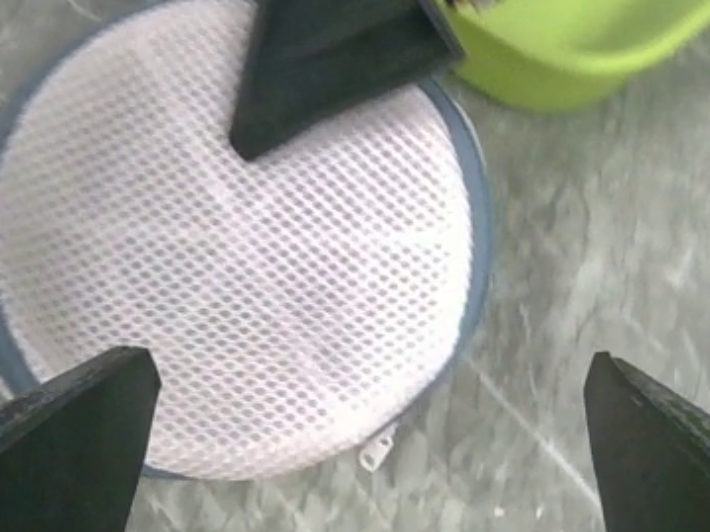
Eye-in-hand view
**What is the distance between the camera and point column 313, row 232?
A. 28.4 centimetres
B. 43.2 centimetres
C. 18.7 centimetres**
A

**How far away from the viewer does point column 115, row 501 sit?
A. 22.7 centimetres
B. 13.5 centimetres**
B

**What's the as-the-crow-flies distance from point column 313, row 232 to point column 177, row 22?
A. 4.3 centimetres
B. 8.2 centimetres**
B

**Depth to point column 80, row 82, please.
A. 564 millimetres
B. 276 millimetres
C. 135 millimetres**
B

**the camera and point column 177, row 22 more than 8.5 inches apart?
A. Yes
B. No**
A

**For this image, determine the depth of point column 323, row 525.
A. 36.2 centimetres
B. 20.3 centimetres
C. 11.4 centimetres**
A

